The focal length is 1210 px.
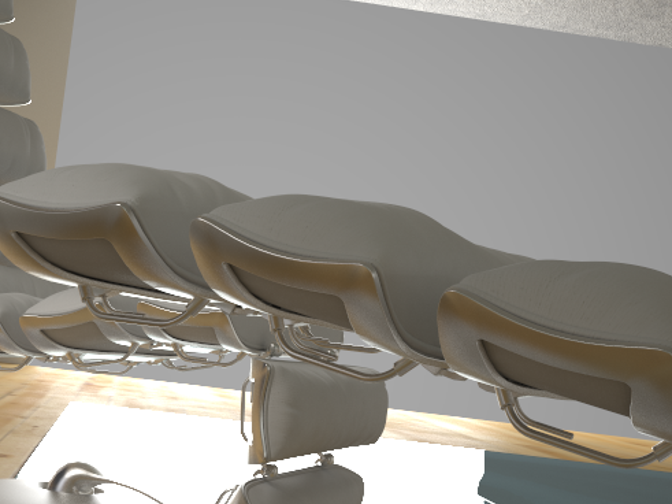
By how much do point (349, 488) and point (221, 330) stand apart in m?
0.49

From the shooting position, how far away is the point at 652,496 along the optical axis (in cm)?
372

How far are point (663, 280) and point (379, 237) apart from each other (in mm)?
156

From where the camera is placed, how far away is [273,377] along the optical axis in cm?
145

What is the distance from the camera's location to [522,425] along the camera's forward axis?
2.32ft

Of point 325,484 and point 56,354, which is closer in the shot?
point 56,354

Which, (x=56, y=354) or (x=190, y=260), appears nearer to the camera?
(x=190, y=260)

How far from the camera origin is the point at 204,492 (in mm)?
2455

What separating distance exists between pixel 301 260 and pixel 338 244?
23 mm

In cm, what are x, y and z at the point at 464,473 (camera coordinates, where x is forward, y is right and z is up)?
(368, 39, -67)

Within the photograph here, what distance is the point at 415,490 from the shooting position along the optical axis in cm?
301

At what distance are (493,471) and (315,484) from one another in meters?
2.22

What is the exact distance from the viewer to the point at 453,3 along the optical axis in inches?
290

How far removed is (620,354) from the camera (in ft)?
1.92

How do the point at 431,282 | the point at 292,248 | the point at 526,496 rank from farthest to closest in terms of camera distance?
the point at 526,496 > the point at 431,282 > the point at 292,248

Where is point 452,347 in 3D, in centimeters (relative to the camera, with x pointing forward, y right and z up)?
(65, 6, -5)

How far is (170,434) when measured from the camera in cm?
367

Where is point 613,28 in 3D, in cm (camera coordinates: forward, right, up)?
(754, 167, 135)

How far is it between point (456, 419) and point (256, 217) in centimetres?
653

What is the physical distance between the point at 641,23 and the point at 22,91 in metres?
5.84

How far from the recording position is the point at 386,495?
2.84m

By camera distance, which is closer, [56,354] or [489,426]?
[56,354]

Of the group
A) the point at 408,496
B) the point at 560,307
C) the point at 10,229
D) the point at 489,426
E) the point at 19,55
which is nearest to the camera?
the point at 560,307
